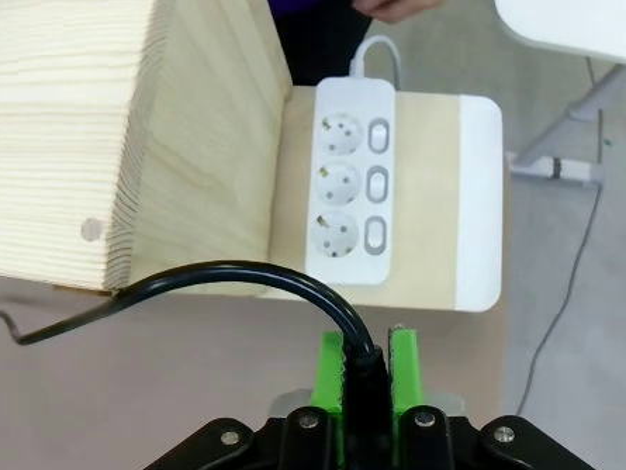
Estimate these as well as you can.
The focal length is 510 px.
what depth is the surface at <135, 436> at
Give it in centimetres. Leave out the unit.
49
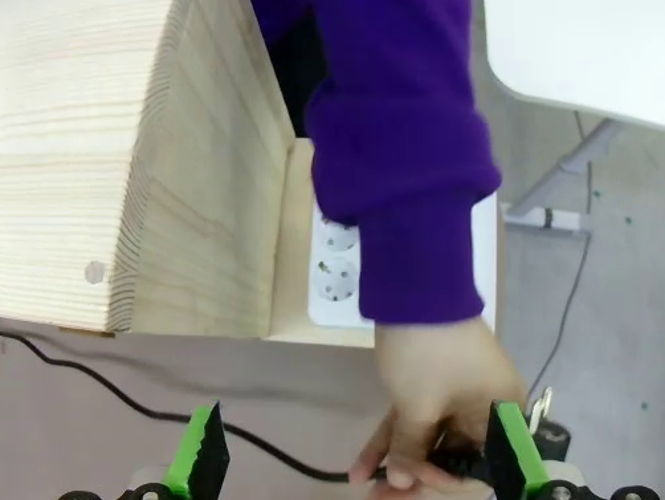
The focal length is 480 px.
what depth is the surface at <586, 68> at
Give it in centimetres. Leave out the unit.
54
